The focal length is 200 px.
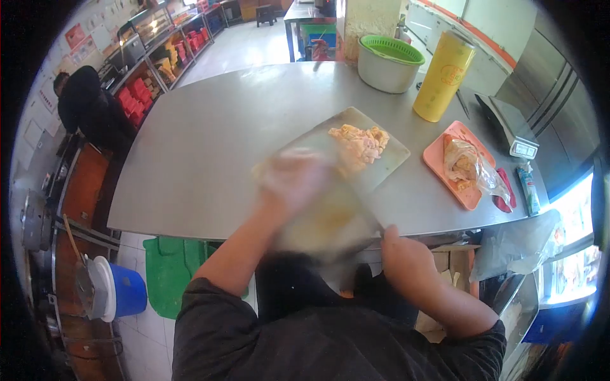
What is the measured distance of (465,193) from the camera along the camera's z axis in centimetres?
40.7

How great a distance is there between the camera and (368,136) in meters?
0.447

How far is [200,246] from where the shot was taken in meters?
0.670

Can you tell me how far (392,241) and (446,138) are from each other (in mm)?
409

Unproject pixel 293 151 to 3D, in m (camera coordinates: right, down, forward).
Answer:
(-0.036, -0.116, 0.455)

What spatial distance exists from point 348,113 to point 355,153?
0.521ft

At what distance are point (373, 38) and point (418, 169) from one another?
49.5cm

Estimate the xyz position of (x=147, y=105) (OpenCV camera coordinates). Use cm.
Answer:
(-227.6, -134.1, 178.1)

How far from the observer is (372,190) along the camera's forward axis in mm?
439

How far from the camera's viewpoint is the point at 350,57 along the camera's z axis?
608 mm

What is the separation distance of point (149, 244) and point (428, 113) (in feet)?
3.956

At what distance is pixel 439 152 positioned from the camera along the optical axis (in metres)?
0.451

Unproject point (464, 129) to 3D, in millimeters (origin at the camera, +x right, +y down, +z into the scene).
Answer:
(544, -249, 489)

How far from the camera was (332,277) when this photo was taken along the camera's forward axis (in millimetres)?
1092

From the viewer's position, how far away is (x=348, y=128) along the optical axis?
0.464m

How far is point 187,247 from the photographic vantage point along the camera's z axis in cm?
64.9
